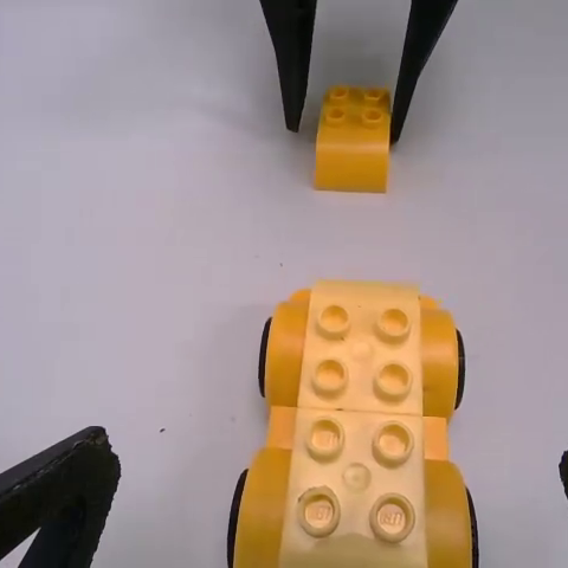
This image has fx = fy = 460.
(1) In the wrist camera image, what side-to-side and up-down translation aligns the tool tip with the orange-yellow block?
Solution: Roughly 0.008 metres right and 0.051 metres up.
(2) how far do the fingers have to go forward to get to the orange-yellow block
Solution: About 0.147 metres.
